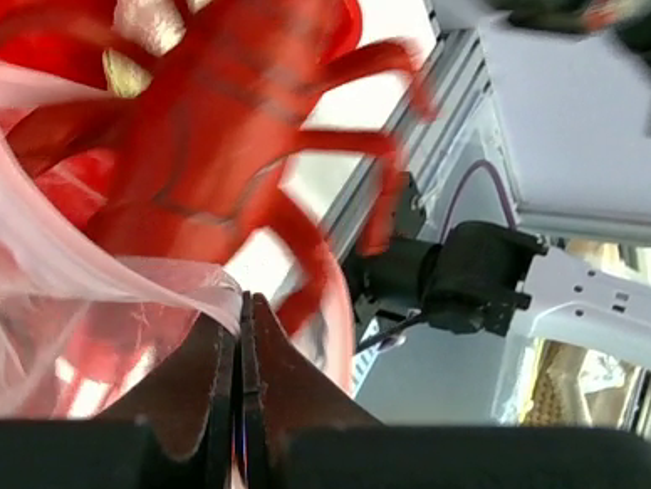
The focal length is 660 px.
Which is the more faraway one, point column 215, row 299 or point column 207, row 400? point column 215, row 299
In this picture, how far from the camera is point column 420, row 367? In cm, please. 74.9 centimetres
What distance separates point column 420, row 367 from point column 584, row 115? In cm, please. 34.3 centimetres
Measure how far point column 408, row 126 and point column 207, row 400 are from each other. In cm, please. 60.1 centimetres
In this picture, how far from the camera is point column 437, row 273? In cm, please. 55.7 centimetres
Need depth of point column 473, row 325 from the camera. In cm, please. 53.4 centimetres
